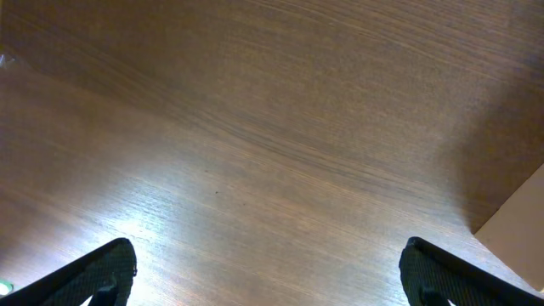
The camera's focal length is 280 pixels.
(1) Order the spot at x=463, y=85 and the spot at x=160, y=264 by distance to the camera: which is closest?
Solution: The spot at x=463, y=85.
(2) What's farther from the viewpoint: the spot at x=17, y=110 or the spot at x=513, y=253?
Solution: The spot at x=17, y=110.
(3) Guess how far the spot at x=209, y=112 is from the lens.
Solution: 14.3 inches.
